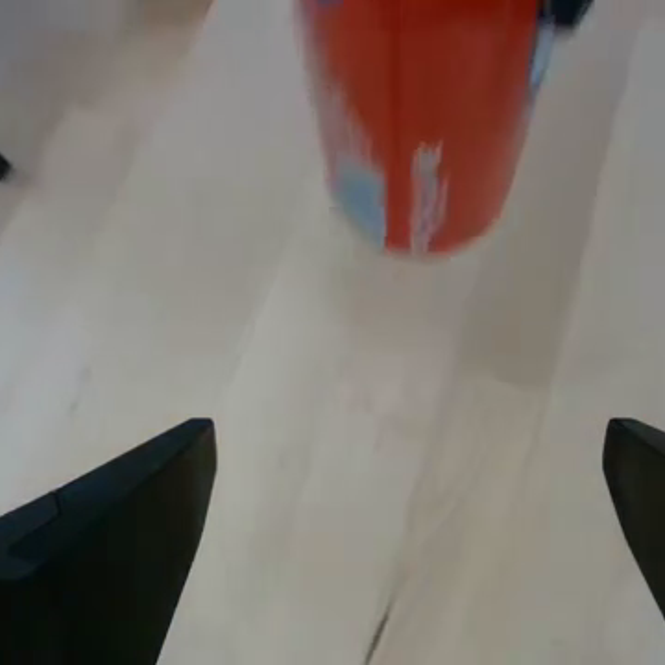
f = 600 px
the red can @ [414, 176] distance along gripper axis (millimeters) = 76
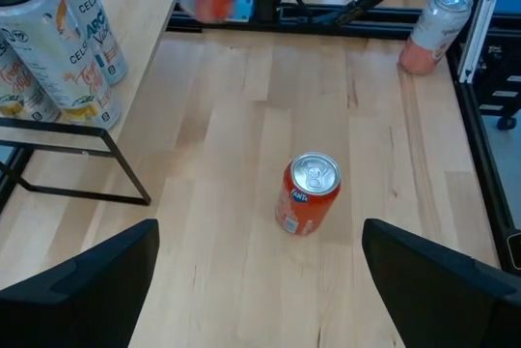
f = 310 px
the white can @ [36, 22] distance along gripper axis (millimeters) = 158
